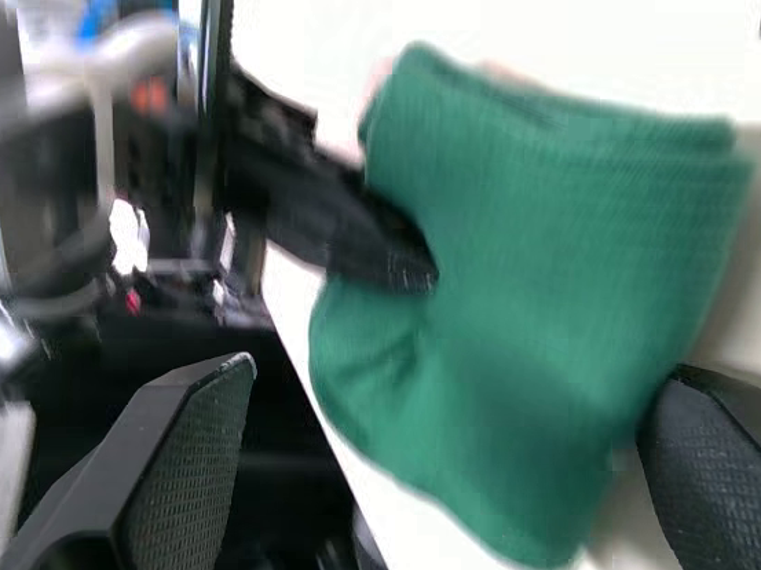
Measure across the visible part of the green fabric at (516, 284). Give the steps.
True size ≈ 8.5 cm
Opposite edges: (450, 511), (571, 98)
Apparent size = √((571 − 450)² + (511 − 98)²) = 430 px
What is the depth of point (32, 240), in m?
0.127
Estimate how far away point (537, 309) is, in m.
0.098
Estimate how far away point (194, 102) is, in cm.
14.1
